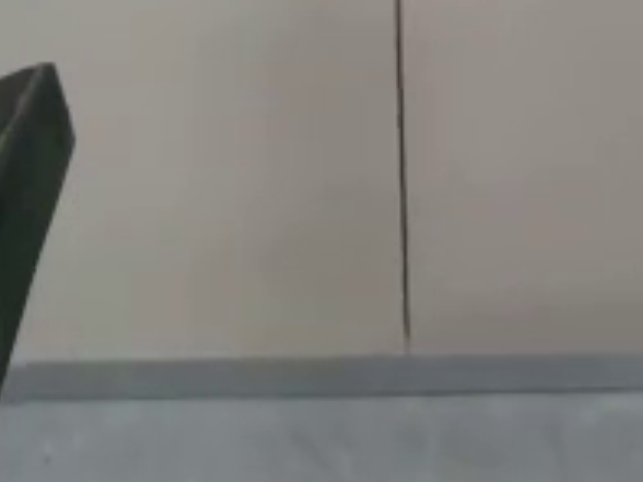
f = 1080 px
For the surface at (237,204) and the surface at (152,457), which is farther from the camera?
The surface at (152,457)

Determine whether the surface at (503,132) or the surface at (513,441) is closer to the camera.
The surface at (503,132)

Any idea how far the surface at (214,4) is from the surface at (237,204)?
Approximately 15.1 cm

